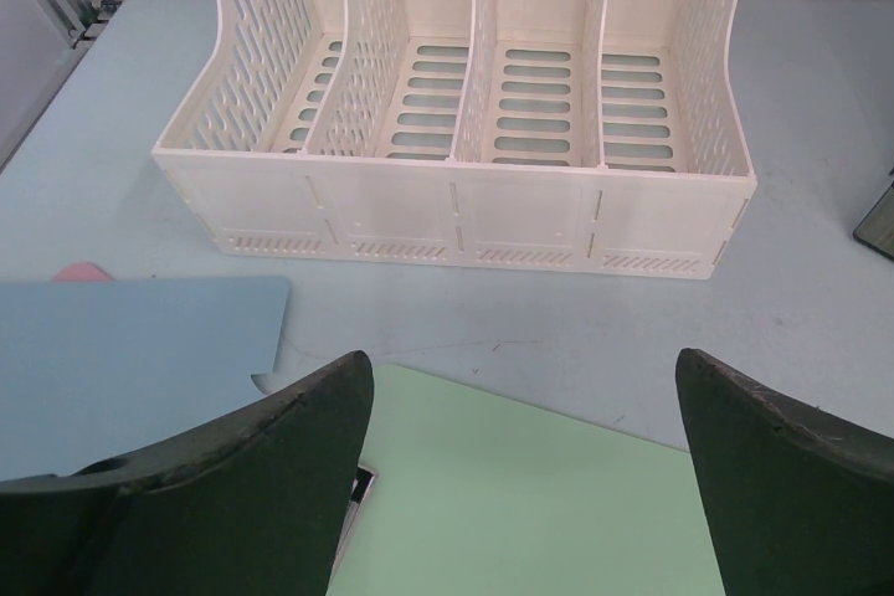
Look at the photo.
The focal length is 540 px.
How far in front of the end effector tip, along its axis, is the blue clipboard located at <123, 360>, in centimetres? 8.9
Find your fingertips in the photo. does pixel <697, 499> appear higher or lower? lower
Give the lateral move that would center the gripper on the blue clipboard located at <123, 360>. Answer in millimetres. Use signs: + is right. -234
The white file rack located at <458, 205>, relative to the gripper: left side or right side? left
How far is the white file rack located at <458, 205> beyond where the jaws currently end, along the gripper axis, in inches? 6.0
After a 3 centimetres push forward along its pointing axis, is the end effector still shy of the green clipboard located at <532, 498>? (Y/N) N
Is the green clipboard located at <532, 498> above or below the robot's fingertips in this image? below
